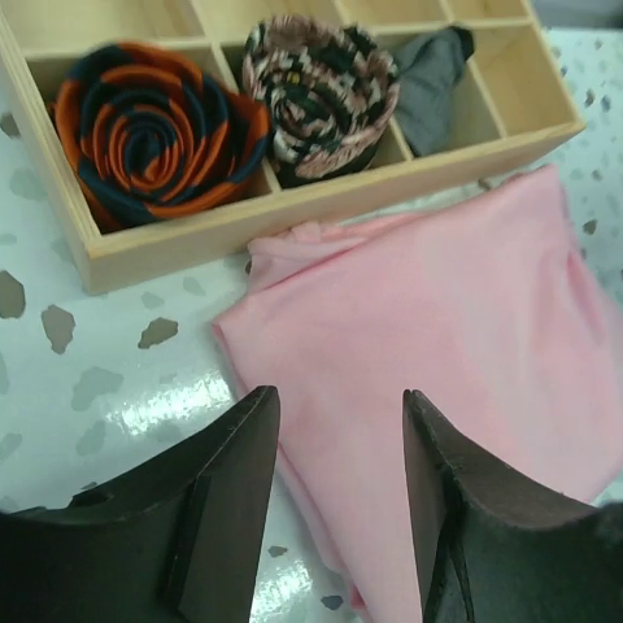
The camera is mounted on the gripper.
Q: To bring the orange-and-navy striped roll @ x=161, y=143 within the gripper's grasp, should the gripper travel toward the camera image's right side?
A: no
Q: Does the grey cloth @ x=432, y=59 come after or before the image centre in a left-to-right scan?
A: after
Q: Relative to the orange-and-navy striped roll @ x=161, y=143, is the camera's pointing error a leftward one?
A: no
